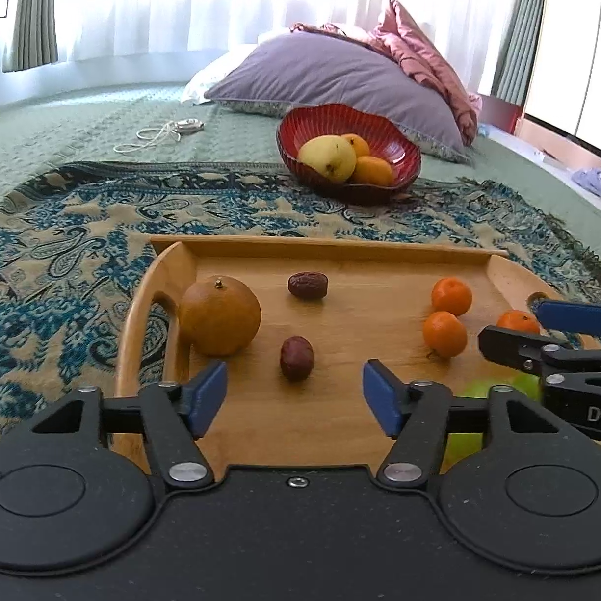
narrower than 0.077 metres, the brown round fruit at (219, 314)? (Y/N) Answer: Y
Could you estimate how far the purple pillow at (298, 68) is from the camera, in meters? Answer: 0.815 metres
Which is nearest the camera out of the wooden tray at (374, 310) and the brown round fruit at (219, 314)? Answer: The brown round fruit
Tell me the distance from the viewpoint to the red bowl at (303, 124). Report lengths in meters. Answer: 0.527 metres
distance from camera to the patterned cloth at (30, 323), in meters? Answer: 0.224 metres
